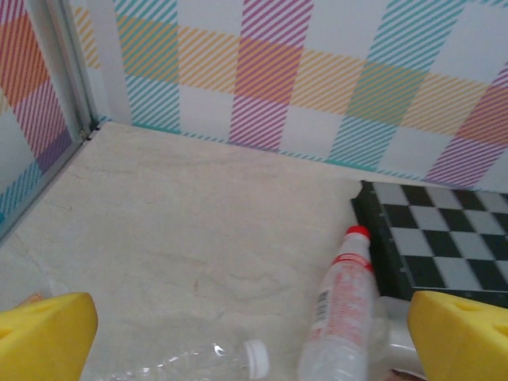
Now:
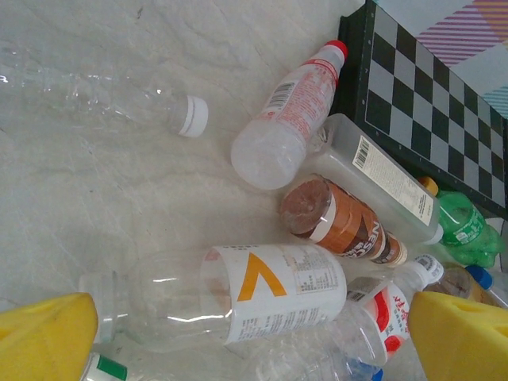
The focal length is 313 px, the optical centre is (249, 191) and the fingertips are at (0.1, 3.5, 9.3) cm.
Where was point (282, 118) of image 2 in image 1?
[329, 334]
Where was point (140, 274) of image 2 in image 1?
out of view
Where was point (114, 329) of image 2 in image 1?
out of view
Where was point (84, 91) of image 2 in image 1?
[167, 377]
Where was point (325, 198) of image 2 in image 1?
out of view
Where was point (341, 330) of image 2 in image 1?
out of view
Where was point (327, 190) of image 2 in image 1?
out of view
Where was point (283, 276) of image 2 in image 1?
out of view
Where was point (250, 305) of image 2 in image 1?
out of view
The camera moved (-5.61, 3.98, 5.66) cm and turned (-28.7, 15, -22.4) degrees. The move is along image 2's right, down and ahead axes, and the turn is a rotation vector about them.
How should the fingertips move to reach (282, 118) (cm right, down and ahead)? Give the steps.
Match in image 1: (329, 334)
Lens distortion: small
Without the rotation = (329, 334) rotated by (28.7, -15, 22.4) degrees = (217, 172)
Parallax in x = 217 - 282 = -65 px
Pixels from centre = 217 - 249 = -32 px
Depth = (focal length · move right - pixels from centre · move ahead) / parallax = (313 · (-5.61) - (-32) · 5.66) / (-65) = (-1755.93 - (-181.12)) / (-65) = -1574.81 / (-65) = 24.2 cm
Right of the camera = (x - centre x) · depth / focal length = (282 - 249) · 24.2 / 313 = 2.6 cm
Down from the camera = (y - centre y) · depth / focal length = (118 - 191) · 24.2 / 313 = -5.6 cm
Offset = (right, down, depth) - fingertips = (2.6, -5.6, 24.2) - (0.1, 3.5, 9.3) = (2.5, -9.1, 14.9) cm
Between the fingers? no
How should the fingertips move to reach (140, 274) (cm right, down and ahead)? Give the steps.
Match in image 1: out of view, so can't triangulate
Depth by eye ≈ 22.5 cm
Right of the camera = (x - centre x) · depth / focal length = (140 - 249) · 22.5 / 313 = -7.8 cm
Down from the camera = (y - centre y) · depth / focal length = (274 - 191) · 22.5 / 313 = 6.0 cm
Offset = (right, down, depth) - fingertips = (-7.8, 6.0, 22.5) - (0.1, 3.5, 9.3) = (-7.9, 2.5, 13.2) cm
Between the fingers? no
